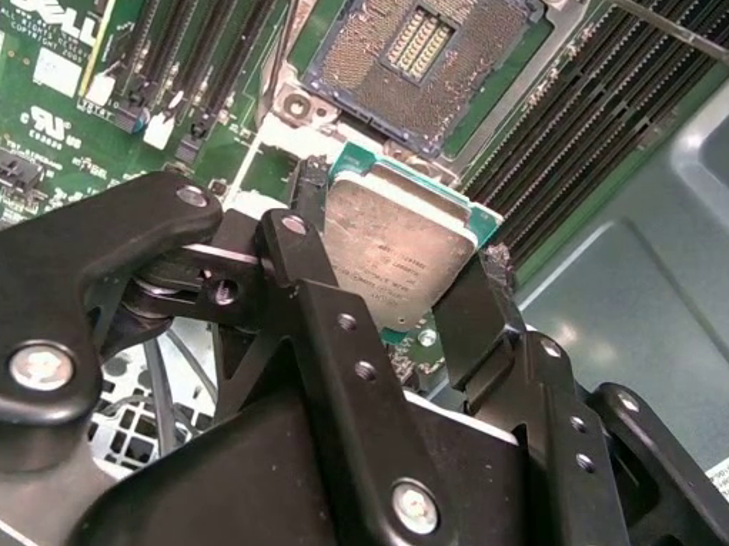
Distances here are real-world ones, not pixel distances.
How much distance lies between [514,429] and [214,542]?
6.0cm

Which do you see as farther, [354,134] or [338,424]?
[354,134]

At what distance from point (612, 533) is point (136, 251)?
0.079 meters

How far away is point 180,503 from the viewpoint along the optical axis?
0.058 meters

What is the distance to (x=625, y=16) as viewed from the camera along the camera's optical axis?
16.7cm

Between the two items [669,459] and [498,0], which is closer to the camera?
[669,459]

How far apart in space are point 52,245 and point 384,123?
127 millimetres

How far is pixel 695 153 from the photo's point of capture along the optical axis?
0.611 feet

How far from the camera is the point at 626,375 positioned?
0.170 m

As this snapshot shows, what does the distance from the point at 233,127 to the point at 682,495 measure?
6.34 inches

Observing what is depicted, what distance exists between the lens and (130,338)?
105mm

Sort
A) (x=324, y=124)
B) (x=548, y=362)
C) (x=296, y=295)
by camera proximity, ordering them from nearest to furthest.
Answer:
1. (x=296, y=295)
2. (x=548, y=362)
3. (x=324, y=124)

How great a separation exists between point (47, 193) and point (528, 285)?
18.7 centimetres

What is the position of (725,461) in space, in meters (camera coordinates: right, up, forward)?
(0.085, -0.044, 0.134)

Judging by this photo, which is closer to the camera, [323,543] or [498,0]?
[323,543]

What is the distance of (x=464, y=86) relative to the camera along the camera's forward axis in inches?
7.06

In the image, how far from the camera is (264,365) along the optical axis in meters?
0.096

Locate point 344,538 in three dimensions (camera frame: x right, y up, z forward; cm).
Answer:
(-0.2, -2.9, 6.2)

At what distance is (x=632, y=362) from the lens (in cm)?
17.0

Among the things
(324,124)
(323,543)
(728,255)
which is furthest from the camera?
(324,124)

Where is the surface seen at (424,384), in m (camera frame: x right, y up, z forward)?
(0.028, -0.051, 0.263)

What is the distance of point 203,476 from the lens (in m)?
0.062

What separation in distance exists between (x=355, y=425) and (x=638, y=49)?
161 millimetres
